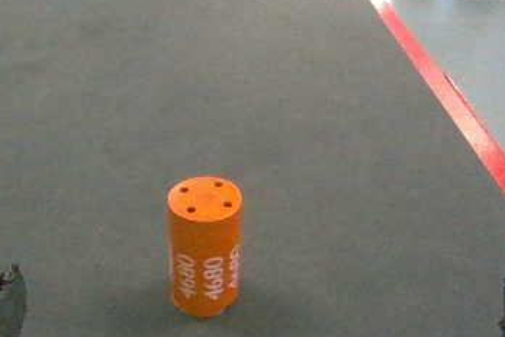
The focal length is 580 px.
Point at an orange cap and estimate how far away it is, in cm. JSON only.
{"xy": [205, 249], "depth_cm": 34.3}
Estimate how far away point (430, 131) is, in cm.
60.3
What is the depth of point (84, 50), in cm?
79.1
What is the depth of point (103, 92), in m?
0.675
